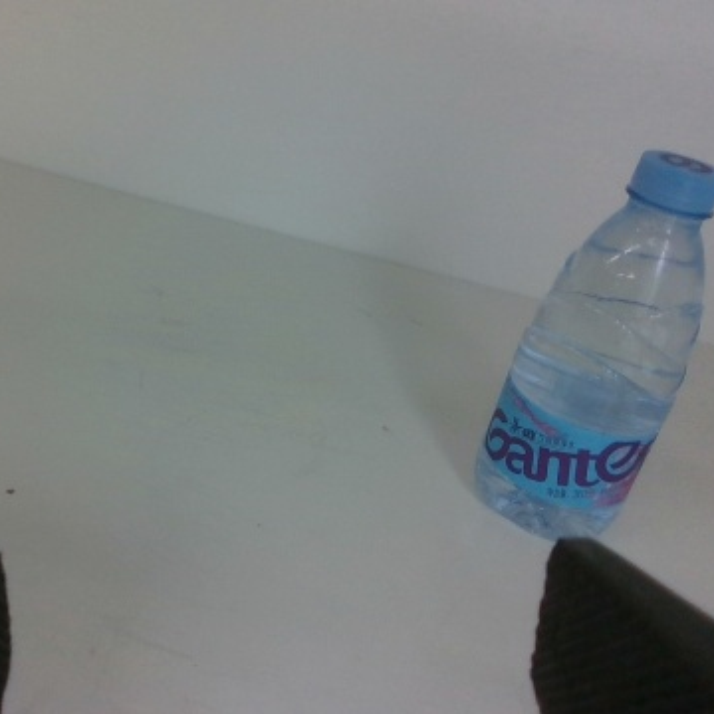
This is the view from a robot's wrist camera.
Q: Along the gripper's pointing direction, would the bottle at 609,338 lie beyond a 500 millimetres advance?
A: Nope
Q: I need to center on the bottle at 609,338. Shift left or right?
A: Right
